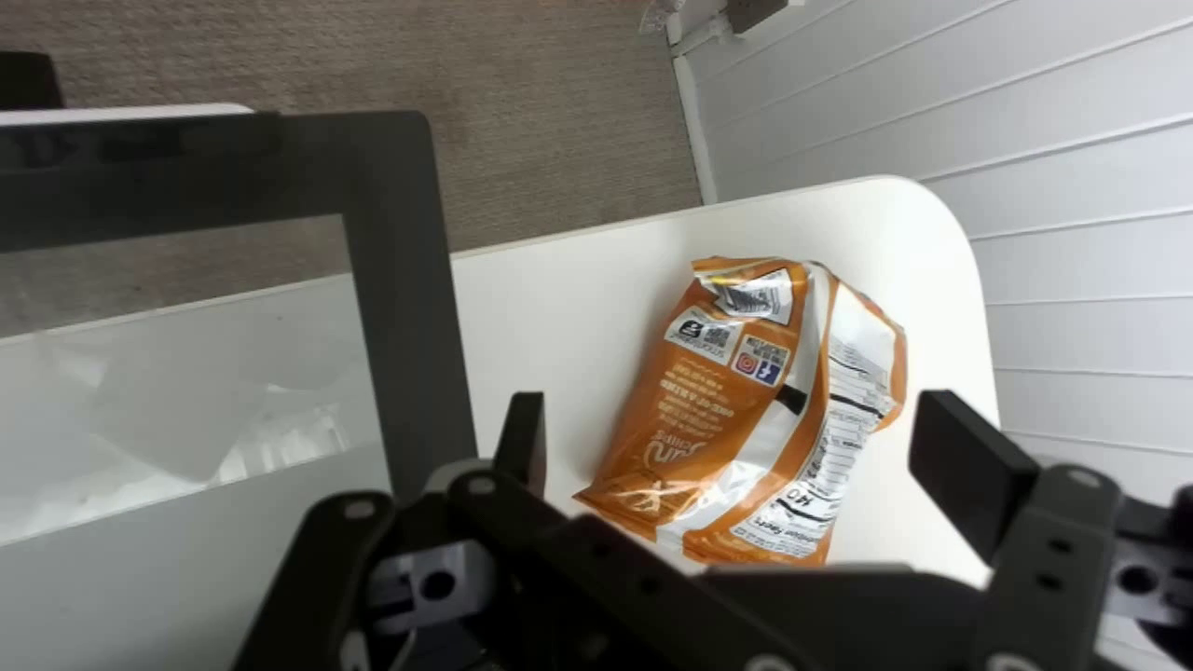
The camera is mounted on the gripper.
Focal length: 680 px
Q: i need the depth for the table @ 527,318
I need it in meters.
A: 0.270 meters
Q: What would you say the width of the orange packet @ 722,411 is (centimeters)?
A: 9.6 centimeters
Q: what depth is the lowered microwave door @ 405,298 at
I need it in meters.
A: 0.192 meters
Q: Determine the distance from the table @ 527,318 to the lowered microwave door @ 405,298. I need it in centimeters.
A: 8.2 centimeters
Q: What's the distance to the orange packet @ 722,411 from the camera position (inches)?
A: 11.1 inches
